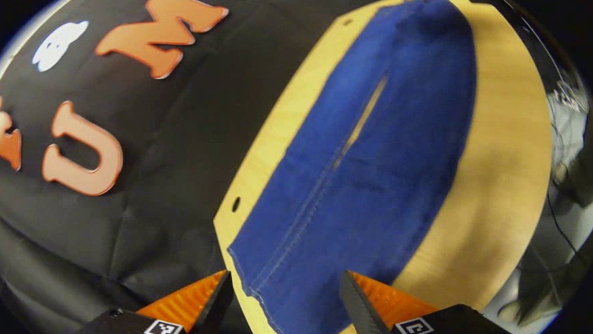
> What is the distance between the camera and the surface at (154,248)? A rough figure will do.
65 cm
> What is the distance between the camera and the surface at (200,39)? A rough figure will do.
58 cm
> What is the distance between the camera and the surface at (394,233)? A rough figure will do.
22 cm
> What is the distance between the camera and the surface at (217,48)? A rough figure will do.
63 cm
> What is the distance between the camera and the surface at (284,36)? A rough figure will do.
75 cm
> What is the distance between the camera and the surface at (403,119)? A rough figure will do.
30 cm
